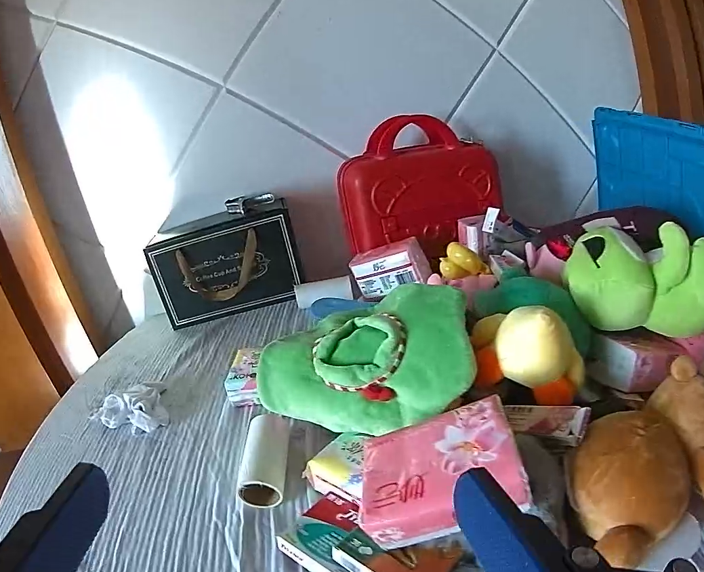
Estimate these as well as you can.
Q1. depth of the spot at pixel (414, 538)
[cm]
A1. Around 25.3 cm.

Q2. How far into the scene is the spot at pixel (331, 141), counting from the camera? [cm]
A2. About 81.5 cm.

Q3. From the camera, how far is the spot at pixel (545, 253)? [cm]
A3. 54.0 cm, roughly.

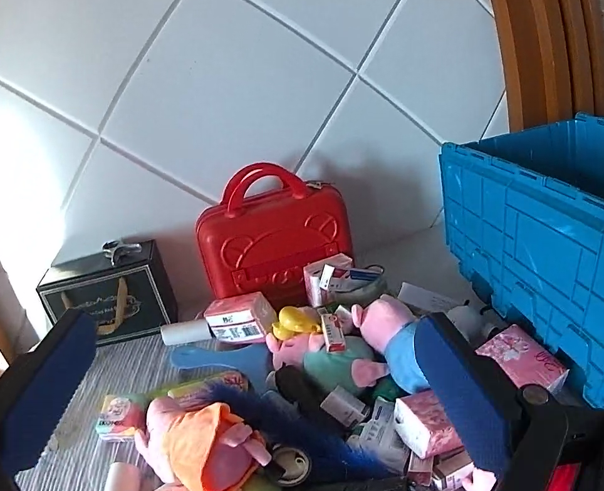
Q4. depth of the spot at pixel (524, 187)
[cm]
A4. Around 43.6 cm.

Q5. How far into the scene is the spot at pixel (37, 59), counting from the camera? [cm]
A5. About 60.3 cm.

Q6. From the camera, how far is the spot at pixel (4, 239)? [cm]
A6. 71.8 cm, roughly.

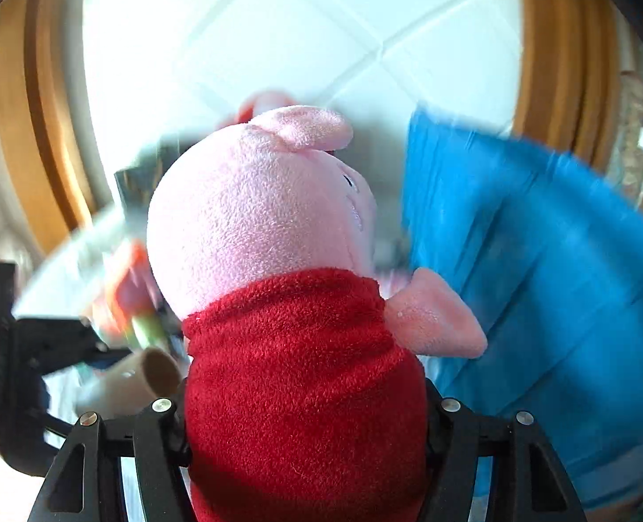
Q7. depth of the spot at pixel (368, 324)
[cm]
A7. Around 8.5 cm.

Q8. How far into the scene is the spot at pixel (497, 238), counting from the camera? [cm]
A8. About 16.6 cm.

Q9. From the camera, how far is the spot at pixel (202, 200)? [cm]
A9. 8.5 cm, roughly.

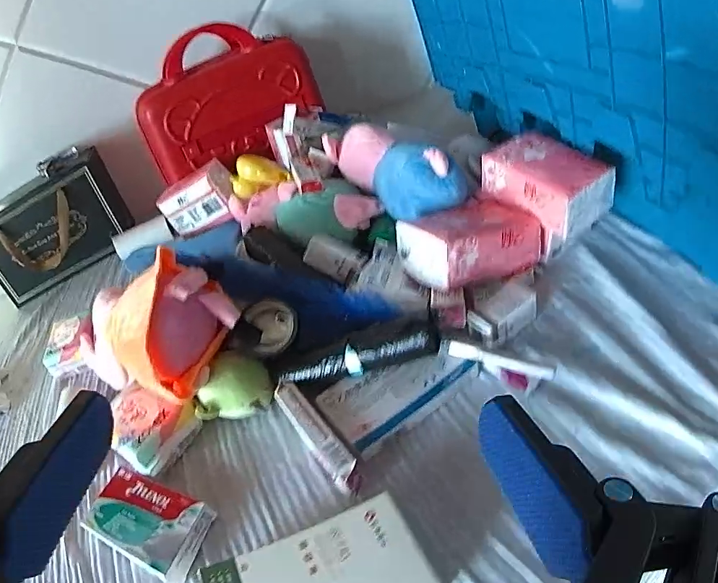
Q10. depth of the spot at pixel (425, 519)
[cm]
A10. Around 28.0 cm.

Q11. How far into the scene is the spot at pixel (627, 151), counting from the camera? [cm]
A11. About 34.5 cm.

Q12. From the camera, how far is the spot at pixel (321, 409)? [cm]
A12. 35.2 cm, roughly.

